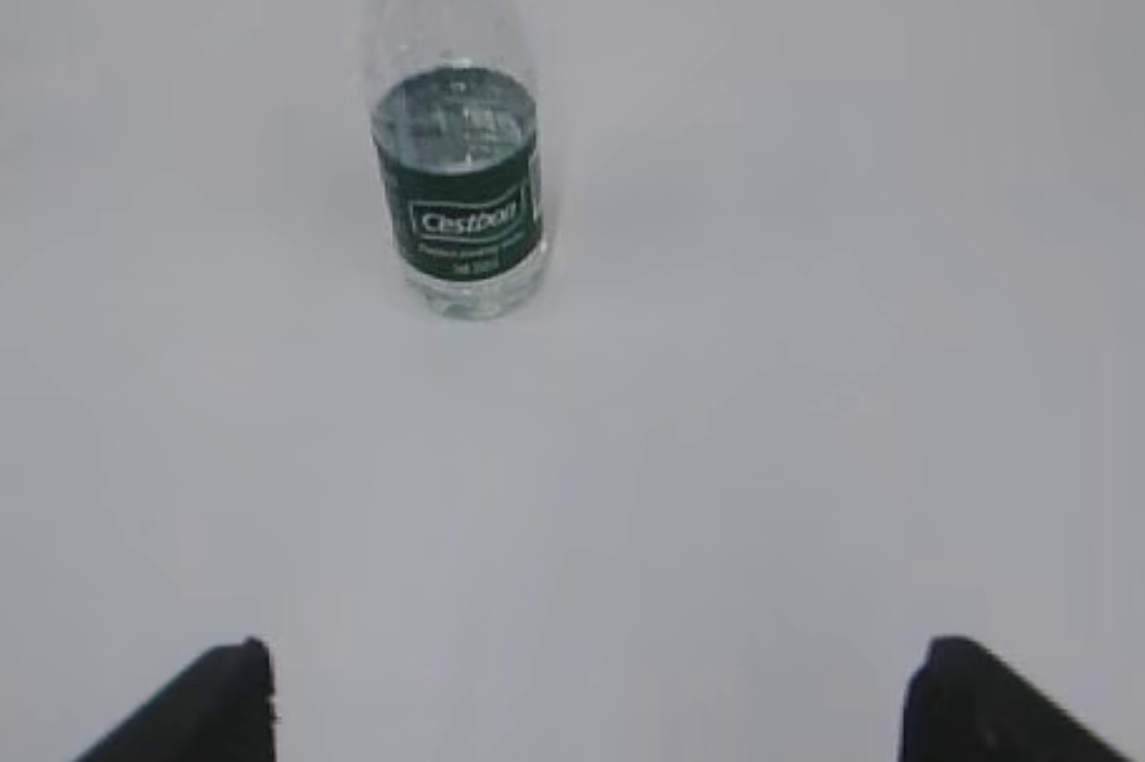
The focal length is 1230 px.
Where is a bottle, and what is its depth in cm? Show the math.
Position in the image: (446, 46)
Endpoints: (368, 100), (532, 77)
Size in pixels = √((532 - 368)² + (100 - 77)²) = 166 px
Physical size ≈ 5.6 cm
Depth = focal length × physical size / size in pixels = 1230 × 5.6 / 166 = 41.5 cm
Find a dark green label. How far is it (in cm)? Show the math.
Position in the image: (464, 227)
Endpoints: (393, 216), (538, 206)
Size in pixels = √((538 - 393)² + (216 - 206)²) = 145 px
Physical size ≈ 5.3 cm
Depth = focal length × physical size / size in pixels = 1230 × 5.3 / 145 = 45.0 cm
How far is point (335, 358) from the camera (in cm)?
47.9
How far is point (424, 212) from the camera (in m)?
0.441
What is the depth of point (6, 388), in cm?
47.1
